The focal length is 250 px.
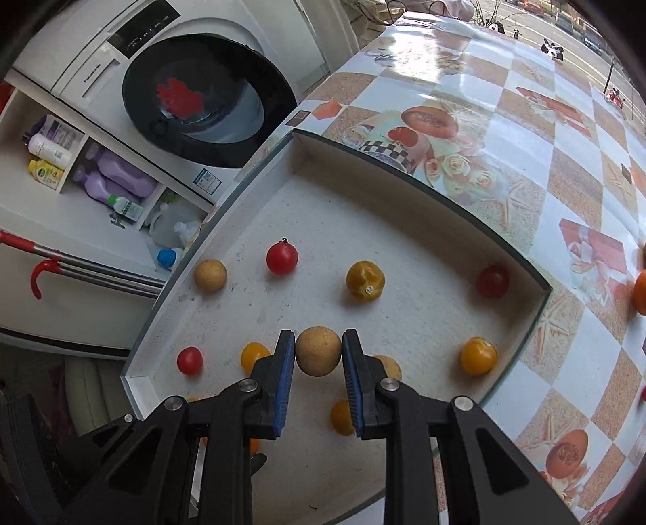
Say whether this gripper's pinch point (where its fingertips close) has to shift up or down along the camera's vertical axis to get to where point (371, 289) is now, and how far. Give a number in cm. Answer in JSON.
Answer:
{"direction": "up", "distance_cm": 2.9}

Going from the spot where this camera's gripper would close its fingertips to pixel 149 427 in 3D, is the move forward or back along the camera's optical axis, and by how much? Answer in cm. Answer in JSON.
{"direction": "back", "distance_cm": 7.7}

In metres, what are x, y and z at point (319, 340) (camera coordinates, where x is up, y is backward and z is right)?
(-0.031, -0.117, 0.001)

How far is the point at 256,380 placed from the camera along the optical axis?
8.5 cm

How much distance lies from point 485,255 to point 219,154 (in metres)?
0.78

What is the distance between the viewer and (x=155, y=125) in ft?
1.64

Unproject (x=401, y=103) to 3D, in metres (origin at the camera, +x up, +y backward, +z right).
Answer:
(0.164, -0.184, 0.081)

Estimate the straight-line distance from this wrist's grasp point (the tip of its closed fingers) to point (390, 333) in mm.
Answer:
45

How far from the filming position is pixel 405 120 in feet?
0.58

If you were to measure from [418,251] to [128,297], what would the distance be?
651 mm

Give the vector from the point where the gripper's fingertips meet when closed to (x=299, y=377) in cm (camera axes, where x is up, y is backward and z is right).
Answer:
(-3.0, -2.4, -1.3)

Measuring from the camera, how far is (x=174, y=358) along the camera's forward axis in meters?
0.20

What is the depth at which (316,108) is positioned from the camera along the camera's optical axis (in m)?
0.22

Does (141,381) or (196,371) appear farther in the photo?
(141,381)

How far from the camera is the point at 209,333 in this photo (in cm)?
18.8

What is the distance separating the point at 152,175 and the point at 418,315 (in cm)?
88.6

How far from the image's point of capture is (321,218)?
17.8cm

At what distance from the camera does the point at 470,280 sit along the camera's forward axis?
0.13m

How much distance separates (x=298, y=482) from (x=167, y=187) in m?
0.95

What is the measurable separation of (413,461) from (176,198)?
100.9 centimetres

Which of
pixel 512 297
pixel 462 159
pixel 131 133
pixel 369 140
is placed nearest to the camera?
pixel 512 297

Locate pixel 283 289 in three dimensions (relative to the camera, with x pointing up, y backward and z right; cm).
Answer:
(-0.9, -17.4, -2.4)

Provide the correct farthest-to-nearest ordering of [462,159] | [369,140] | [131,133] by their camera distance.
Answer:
[131,133] > [369,140] > [462,159]

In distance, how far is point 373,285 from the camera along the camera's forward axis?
136 millimetres

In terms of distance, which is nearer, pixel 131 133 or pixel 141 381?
pixel 141 381

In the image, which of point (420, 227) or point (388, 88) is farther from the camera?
point (388, 88)

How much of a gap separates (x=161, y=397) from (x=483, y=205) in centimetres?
33.1
